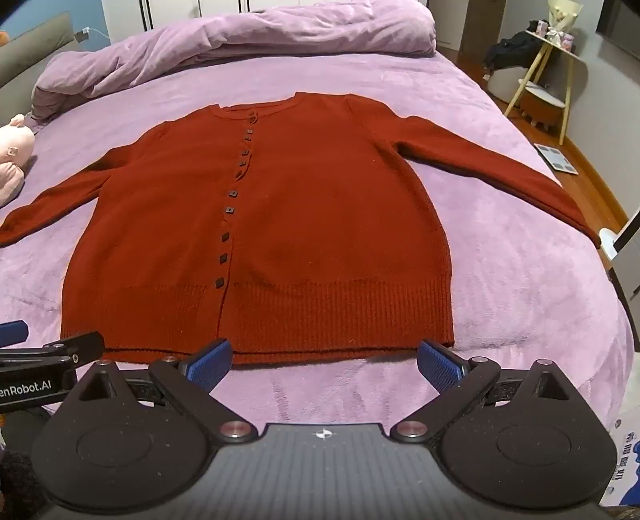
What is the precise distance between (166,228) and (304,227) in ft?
0.555

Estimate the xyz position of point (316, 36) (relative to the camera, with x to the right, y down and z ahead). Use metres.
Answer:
(-0.024, -0.717, 0.701)

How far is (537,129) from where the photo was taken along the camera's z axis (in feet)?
5.032

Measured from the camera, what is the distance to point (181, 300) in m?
0.270

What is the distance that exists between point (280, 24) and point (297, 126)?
0.561 m

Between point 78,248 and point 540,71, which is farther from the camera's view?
point 540,71

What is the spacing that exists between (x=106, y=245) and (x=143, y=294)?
0.108 metres

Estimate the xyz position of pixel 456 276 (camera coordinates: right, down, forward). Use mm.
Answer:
(130, 5, 274)

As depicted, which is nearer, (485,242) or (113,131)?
(485,242)

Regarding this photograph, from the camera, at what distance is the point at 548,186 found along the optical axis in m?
0.369

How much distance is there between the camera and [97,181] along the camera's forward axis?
1.290 feet

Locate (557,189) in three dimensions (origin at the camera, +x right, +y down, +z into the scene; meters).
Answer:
(0.386, -0.136, 0.368)

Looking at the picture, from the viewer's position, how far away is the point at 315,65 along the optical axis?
672 mm

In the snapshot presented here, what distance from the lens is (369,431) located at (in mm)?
56

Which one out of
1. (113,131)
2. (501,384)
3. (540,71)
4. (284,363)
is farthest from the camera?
(540,71)

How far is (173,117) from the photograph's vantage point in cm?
52.3

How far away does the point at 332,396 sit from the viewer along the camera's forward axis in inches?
9.36

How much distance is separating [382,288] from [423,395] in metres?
0.106

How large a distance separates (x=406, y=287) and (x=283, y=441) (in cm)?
23.4

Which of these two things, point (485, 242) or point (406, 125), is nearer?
point (485, 242)

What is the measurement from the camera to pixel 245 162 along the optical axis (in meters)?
0.392

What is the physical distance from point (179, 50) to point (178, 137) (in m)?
0.579

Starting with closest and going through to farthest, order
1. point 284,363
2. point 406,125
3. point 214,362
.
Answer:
point 214,362
point 284,363
point 406,125
